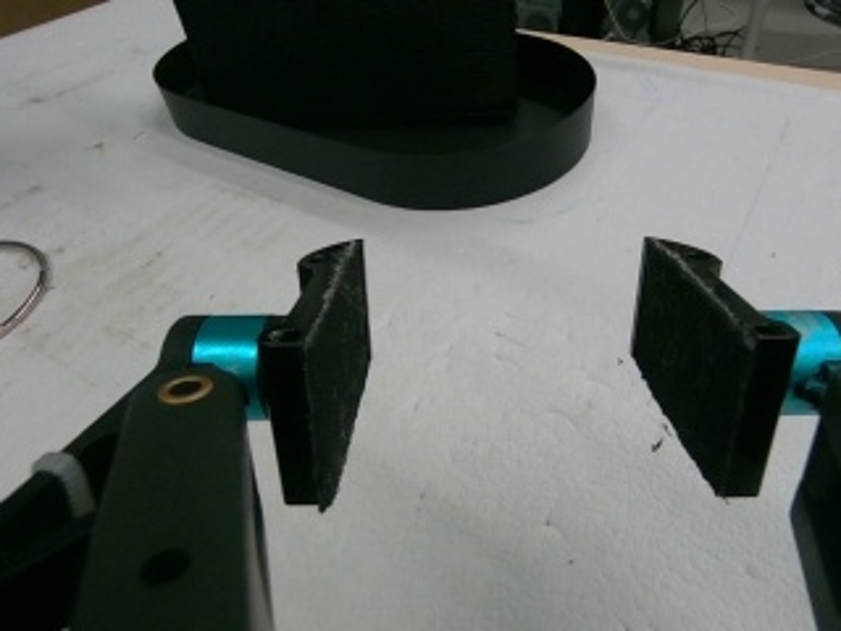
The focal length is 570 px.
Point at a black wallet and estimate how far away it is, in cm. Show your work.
Location: (316, 64)
Endpoints: (195, 64), (516, 64)
Span in the image = 516 - 195 = 321 px
Actual span ≈ 18.5 cm
Distance = focal length × actual span / span in the image = 570 × 18.5 / 321 = 32.9 cm
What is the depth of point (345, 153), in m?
0.275
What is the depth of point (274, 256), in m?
0.262
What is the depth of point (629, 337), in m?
0.209
